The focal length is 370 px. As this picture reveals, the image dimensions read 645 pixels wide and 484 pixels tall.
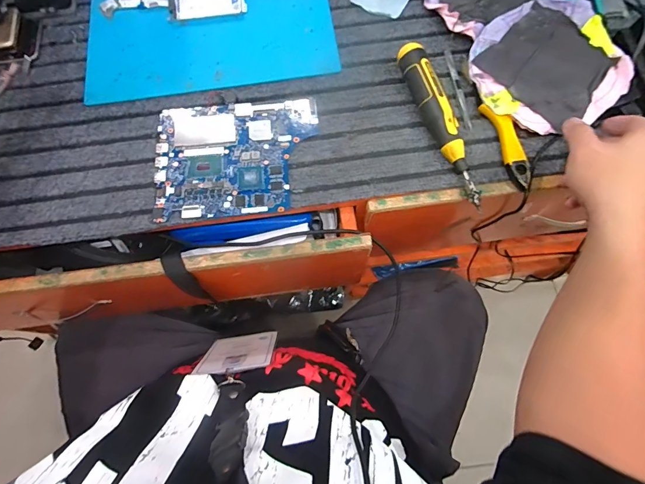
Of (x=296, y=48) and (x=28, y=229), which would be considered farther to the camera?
(x=296, y=48)

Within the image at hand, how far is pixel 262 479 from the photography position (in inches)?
11.66

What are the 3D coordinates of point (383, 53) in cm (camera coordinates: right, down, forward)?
(8.5, -26.2, 51.8)

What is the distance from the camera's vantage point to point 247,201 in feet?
1.469

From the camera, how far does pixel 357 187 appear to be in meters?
0.452

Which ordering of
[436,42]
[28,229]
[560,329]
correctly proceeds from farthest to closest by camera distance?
[436,42]
[28,229]
[560,329]

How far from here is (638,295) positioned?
0.308 m

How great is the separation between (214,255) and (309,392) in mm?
188

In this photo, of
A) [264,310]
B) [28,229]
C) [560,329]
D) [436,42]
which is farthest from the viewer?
[264,310]

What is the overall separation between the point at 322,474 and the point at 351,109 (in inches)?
16.05

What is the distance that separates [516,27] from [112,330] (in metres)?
0.736

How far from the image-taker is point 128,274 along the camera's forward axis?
0.439 meters

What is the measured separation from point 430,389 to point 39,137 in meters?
0.628

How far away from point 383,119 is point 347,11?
18.9 centimetres

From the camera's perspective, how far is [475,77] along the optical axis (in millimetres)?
473

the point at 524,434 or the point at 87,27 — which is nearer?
the point at 524,434

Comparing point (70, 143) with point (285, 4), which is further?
point (285, 4)

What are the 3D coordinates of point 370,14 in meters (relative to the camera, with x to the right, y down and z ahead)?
(0.070, -0.329, 0.538)

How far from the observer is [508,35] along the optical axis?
1.560ft

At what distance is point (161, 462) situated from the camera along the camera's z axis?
29.8 centimetres

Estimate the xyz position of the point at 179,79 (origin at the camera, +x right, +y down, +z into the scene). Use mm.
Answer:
(-197, -223, 511)

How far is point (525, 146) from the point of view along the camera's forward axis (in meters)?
0.464

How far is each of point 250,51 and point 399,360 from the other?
1.580 feet
